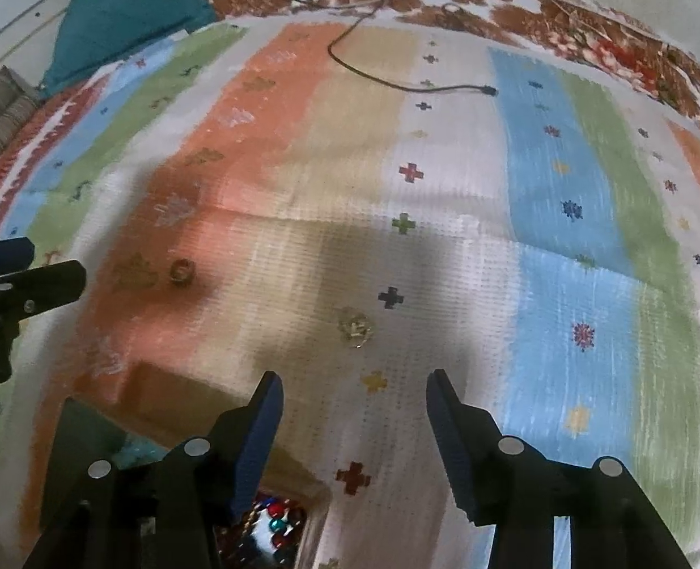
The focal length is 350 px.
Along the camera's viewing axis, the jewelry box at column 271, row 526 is 6 in out.
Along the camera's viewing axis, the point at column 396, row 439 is 7 in out.
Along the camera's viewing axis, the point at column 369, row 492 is 6 in out.
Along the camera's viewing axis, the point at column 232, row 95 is 14 in out.
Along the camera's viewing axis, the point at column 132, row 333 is 8 in out.
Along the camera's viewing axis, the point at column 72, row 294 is 5 in out.
